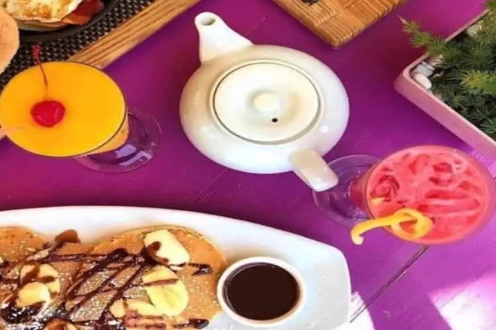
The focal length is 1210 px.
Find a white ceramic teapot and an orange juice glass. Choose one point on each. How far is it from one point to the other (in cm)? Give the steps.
White ceramic teapot: at (262, 107), depth ≈ 95.7 cm
Orange juice glass: at (75, 117), depth ≈ 96.5 cm
Difference across the image ≈ 14.9 cm
Depth difference = 96.5 − 95.7 = 0.8 cm
Total distance = √(difference across the image² + depth difference²) = √(14.9² + 0.8²) = 14.9 cm
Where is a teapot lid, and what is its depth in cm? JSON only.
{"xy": [267, 103], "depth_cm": 95.6}
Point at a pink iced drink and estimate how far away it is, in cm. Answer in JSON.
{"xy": [431, 190], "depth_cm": 93.0}
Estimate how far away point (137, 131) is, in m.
1.05
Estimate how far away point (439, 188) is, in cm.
93.2
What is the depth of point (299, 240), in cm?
98.4
